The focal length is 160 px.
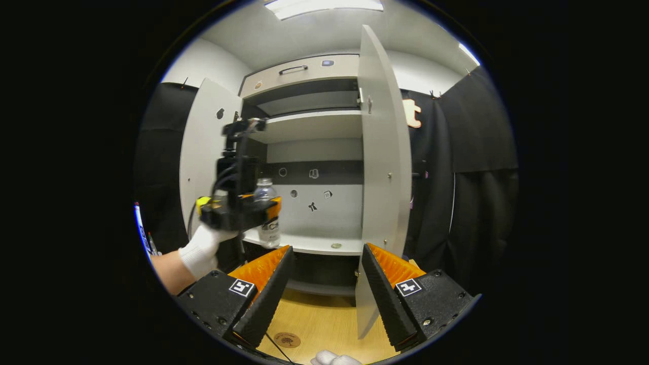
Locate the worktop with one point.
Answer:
[324, 314]

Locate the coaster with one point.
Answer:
(287,339)

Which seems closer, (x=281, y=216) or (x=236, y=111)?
(x=236, y=111)

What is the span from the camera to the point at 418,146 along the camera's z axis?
82.8 centimetres

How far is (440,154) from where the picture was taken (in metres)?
0.802

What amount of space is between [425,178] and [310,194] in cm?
76.3

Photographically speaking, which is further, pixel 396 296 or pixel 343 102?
pixel 343 102

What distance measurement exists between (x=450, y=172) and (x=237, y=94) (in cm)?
140.3

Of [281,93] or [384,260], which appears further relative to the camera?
[281,93]

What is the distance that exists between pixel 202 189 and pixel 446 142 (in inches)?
56.37

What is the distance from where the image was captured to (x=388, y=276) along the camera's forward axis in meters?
0.087

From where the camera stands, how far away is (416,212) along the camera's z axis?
2.914 ft

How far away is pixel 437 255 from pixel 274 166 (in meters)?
1.401

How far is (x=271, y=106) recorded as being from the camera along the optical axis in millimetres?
568

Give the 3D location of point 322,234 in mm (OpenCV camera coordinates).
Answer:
(-10, 203, 675)

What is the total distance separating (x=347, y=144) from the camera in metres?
0.671

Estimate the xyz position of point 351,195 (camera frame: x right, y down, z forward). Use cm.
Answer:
(12.1, 0.6, 70.5)

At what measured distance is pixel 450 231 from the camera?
827mm

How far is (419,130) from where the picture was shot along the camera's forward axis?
31.64 inches
